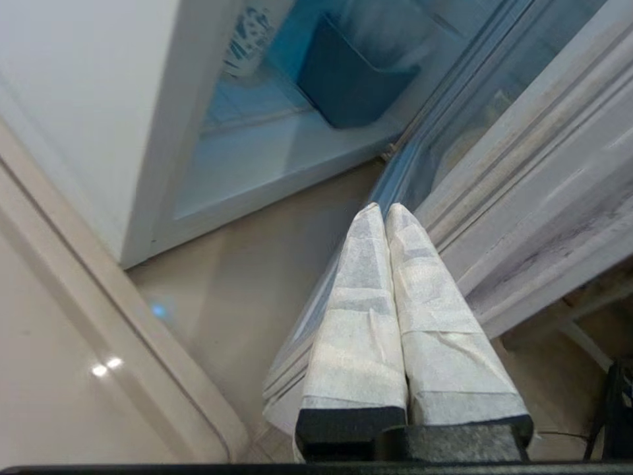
| Euclidean distance pixel (157,416) to pixel (126,173) (cm) | 13.4 |
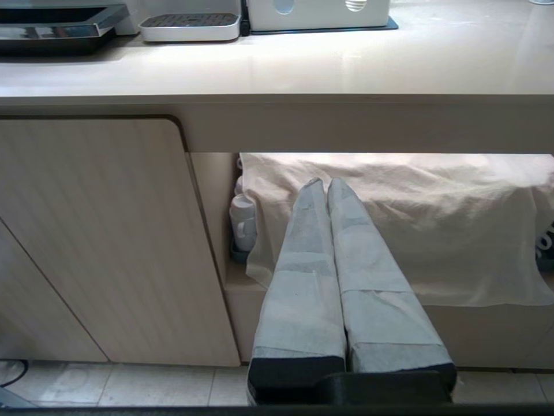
| Euclidean distance pixel (93,28) to pixel (380,27) (cm) | 53.3 |
